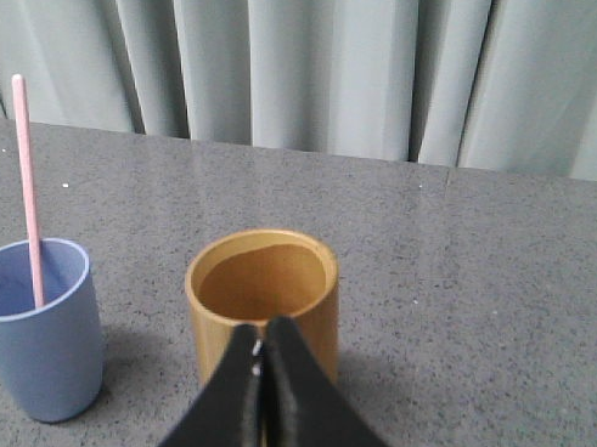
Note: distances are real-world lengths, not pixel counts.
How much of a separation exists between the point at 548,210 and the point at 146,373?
15.91 inches

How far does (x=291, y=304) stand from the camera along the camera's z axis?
0.370 m

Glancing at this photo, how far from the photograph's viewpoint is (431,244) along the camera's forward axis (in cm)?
55.3

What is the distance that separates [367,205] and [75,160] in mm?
354

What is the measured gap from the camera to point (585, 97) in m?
0.635

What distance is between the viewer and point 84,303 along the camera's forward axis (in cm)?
35.7

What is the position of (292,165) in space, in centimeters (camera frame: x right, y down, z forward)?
(-0.7, -6.6, 68.3)

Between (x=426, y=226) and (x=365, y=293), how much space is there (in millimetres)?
116

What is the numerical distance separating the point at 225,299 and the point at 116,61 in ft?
1.619

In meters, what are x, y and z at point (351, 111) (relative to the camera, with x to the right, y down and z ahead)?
(0.061, -0.128, 0.681)

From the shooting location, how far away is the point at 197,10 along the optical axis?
66.7 centimetres

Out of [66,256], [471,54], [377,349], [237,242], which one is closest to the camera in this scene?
[237,242]

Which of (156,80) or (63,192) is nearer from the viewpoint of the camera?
(63,192)

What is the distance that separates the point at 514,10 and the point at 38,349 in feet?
1.631

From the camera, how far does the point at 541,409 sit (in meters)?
0.403

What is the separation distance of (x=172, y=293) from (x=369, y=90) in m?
0.314

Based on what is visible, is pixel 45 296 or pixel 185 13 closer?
pixel 45 296

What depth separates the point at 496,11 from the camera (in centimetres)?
58.4

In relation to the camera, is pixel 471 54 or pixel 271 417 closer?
pixel 271 417

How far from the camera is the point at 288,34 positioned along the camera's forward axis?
657 mm

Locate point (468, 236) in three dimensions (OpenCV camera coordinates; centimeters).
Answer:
(15.5, 1.1, 56.3)

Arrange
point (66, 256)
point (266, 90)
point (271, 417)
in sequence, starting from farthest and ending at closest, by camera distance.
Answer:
point (266, 90) > point (66, 256) > point (271, 417)

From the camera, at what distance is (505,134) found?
64.1 cm
